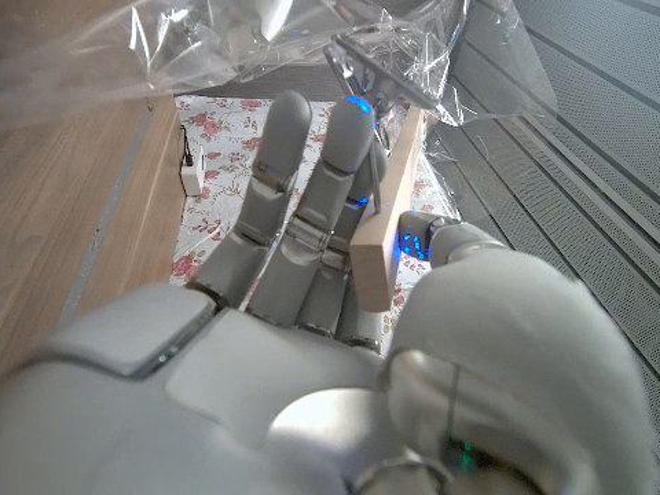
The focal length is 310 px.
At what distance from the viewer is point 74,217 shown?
1.353ft

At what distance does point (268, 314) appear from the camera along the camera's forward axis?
4.06 inches

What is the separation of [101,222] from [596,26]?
1.20 metres

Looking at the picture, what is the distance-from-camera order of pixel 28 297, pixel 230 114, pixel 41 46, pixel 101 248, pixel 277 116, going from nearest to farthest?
1. pixel 277 116
2. pixel 28 297
3. pixel 41 46
4. pixel 101 248
5. pixel 230 114

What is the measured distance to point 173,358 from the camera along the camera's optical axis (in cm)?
6.7

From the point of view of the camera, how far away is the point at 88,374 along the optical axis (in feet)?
0.18

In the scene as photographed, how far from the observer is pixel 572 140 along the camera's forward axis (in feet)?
2.98

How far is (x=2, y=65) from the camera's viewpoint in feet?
1.05

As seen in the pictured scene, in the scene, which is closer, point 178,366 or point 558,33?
point 178,366

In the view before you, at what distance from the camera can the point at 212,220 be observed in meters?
0.89

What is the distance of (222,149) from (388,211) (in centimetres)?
109.4

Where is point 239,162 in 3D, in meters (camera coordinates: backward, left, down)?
(-1.056, 0.303, -0.263)

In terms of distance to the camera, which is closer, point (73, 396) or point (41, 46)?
point (73, 396)

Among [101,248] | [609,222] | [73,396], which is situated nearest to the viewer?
[73,396]

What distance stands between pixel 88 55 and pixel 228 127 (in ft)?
2.18

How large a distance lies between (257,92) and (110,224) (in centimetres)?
94.5

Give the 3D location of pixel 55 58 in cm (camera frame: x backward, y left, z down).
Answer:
(-40.2, 34.2, -21.8)

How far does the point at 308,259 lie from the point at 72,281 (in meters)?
0.43

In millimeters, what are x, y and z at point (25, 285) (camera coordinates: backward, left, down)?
(-324, 312, 36)

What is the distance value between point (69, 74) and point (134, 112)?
204mm

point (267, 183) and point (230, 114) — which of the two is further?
point (230, 114)

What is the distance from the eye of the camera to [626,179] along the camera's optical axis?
77.5cm

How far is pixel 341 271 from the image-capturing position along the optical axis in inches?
4.98
